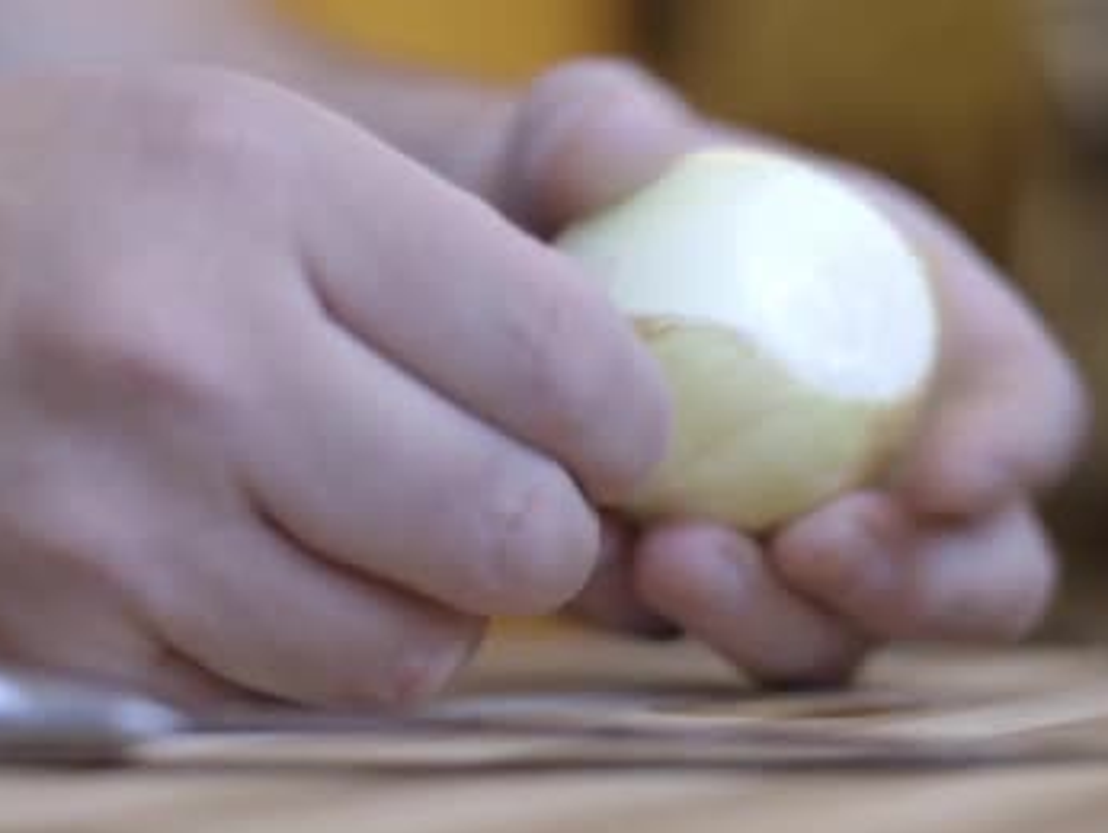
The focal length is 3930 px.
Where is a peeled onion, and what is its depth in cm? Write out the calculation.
Location: (766, 331)
Endpoints: (702, 152), (827, 498)
Span in pixels = √((827 - 702)² + (498 - 152)²) = 368 px
True span ≈ 6.3 cm
Depth = focal length · true span / span in pixels = 3930 · 6.3 / 368 = 67.3 cm
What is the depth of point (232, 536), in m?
0.553
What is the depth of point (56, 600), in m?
0.555
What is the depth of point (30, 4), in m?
0.878
